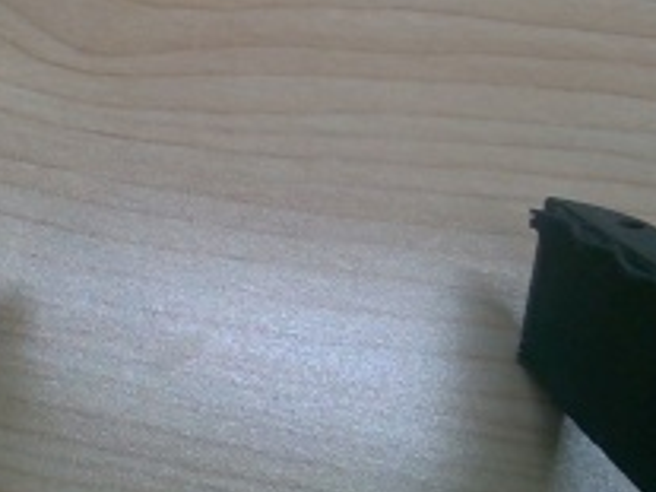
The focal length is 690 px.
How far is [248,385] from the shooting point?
10.1 centimetres

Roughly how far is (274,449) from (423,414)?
22 mm

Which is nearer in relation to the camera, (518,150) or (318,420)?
(318,420)

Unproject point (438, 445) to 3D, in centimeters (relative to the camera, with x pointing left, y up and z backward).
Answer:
(-1.5, -2.8, -10.3)

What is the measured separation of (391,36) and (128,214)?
0.203 feet

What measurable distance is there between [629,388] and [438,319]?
33 millimetres

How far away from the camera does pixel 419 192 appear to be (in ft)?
0.394

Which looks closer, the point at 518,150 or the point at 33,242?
the point at 33,242

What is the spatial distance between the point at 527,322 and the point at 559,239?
2.0 cm

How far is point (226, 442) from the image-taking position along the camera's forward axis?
97 millimetres

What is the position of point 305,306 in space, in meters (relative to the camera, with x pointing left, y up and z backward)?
(0.004, -0.009, -0.108)

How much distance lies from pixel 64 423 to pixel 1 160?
0.151 ft

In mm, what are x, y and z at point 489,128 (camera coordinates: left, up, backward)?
(-28, 21, -128)

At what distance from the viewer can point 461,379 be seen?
0.108 meters

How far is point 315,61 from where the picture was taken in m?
0.128

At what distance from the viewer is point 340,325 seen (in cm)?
10.8

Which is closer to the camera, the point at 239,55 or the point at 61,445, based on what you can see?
the point at 61,445

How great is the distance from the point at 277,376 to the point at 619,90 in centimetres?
8.4

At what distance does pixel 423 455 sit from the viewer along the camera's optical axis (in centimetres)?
10.2

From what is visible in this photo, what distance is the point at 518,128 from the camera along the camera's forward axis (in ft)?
0.424

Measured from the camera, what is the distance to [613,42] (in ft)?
0.464
